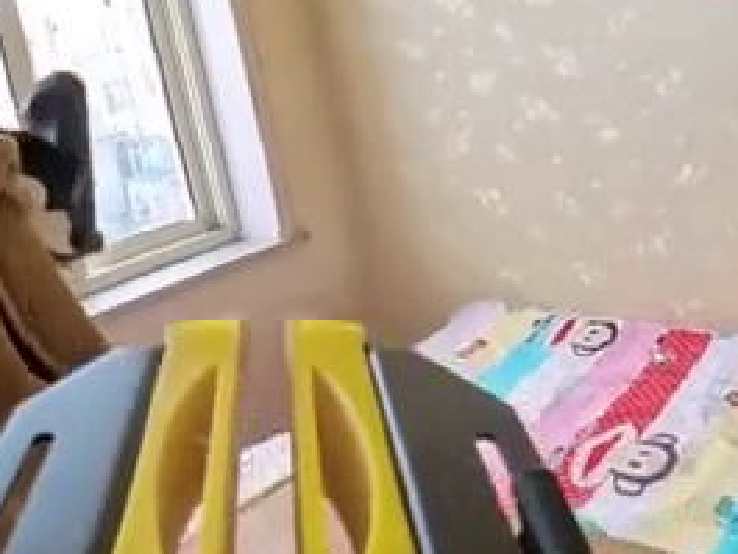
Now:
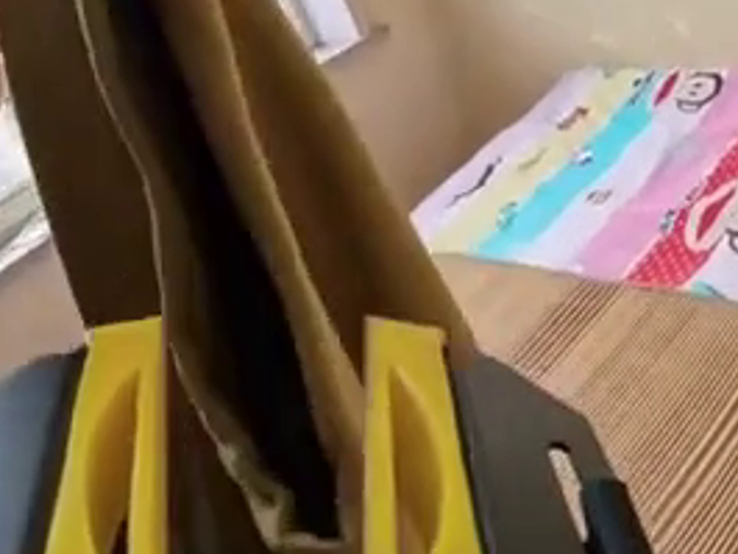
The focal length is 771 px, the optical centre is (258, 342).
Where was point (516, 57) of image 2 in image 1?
[424, 282]
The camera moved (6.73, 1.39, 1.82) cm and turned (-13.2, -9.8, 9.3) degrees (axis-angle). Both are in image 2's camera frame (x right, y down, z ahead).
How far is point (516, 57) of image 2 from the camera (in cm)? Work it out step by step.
Match in image 1: (424, 282)
Lens distortion: too large to triangulate
Estimated depth ≈ 223.8 cm
